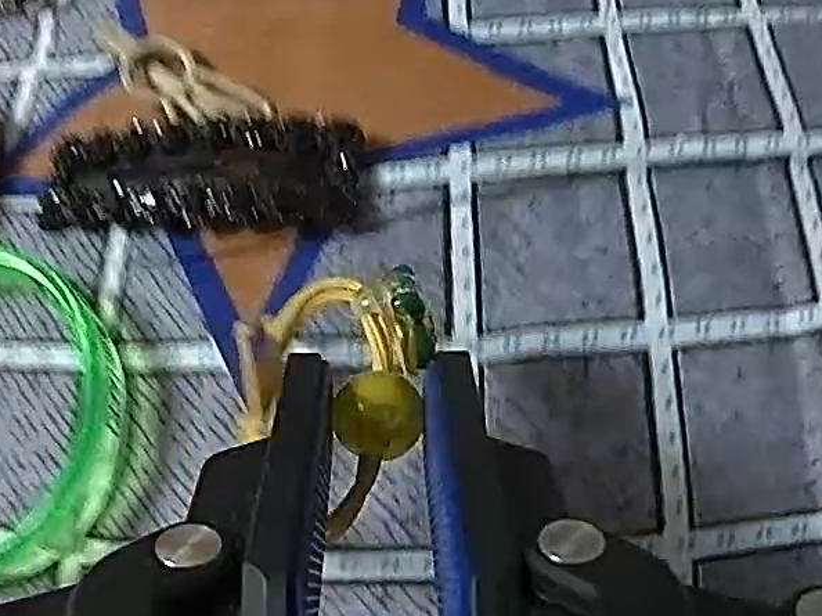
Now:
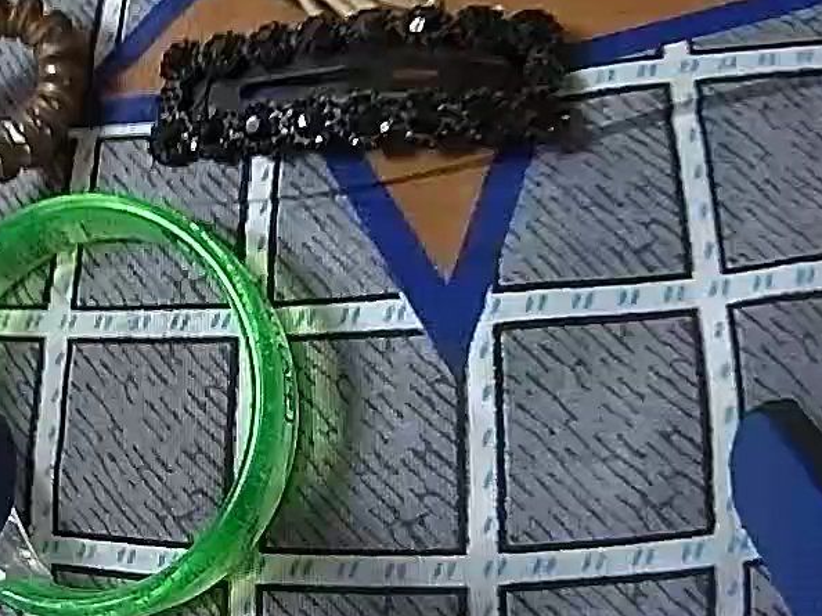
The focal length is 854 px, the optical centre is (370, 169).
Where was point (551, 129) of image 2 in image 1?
[347, 214]
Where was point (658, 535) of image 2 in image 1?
[402, 546]
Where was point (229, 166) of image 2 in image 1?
[93, 235]
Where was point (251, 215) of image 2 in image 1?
[106, 274]
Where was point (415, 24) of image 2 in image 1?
[245, 130]
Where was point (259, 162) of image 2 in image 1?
[116, 233]
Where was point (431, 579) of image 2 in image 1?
hidden
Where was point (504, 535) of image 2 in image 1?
hidden
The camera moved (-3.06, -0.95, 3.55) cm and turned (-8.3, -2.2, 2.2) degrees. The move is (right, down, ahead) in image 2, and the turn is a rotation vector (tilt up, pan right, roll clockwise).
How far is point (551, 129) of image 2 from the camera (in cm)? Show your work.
In image 1: (347, 214)
Lens distortion: small
Without the rotation = (347, 214) rotated by (8.3, 2.2, -2.2) degrees = (379, 90)
Parallax in x = 379 - 551 = -172 px
Pixels from centre = 379 - 370 = 9 px
Depth = (focal length × move right - pixels from centre × move ahead) / parallax = (854 × (-3.06) - 9 × 3.55) / (-172) = (-2613.24 - 31.95) / (-172) = -2645.19 / (-172) = 15.4 cm
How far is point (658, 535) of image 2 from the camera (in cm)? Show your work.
In image 1: (402, 546)
Lens distortion: too large to triangulate
Depth ≈ 11.8 cm
